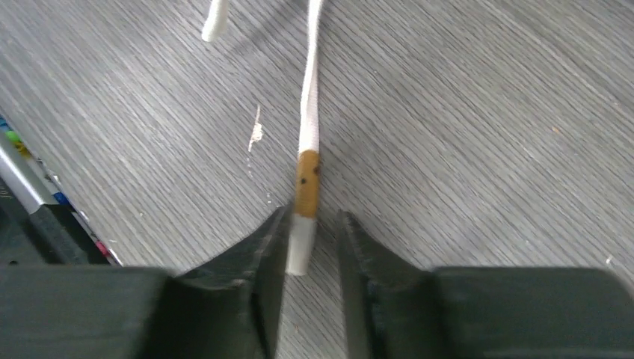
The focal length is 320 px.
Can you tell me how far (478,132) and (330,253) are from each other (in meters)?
0.088

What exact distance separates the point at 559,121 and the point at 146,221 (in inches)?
8.06

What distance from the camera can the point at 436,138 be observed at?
0.150 m

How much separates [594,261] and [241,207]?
16.0 centimetres

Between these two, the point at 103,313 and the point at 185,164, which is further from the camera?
the point at 185,164

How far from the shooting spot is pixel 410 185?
150 millimetres

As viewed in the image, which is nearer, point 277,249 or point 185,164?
point 277,249

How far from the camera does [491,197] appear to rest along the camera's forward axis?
0.145m

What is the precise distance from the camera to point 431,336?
0.035 metres

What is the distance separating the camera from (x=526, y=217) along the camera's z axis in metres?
0.142

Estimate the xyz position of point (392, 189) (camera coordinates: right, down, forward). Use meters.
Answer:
(0.035, 0.004, 0.151)

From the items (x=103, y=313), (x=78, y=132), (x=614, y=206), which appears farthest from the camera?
(x=78, y=132)

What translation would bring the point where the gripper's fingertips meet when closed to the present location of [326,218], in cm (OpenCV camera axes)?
(0.7, 0.1, 0.5)

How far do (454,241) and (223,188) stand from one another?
113 millimetres

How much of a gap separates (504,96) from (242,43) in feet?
0.427

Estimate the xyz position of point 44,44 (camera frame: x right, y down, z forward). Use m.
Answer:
(-0.157, -0.078, 0.183)

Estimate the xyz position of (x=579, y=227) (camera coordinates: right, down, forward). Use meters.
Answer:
(0.113, 0.020, 0.139)

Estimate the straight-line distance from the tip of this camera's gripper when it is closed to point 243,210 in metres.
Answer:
0.036

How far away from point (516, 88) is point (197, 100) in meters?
0.155

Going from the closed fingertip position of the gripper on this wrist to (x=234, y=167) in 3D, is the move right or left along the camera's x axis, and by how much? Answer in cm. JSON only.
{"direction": "left", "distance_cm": 3.9}

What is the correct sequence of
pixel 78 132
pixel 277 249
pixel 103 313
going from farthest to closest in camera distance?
pixel 78 132 > pixel 277 249 > pixel 103 313

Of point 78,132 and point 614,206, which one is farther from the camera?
point 78,132

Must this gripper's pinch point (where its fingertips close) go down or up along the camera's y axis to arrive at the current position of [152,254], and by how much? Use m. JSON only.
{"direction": "down", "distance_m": 0.021}

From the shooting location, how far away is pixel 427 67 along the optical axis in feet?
0.502

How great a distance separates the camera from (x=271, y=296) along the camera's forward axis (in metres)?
0.086

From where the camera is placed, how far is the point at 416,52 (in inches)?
6.07

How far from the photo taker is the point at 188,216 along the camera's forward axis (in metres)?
0.164
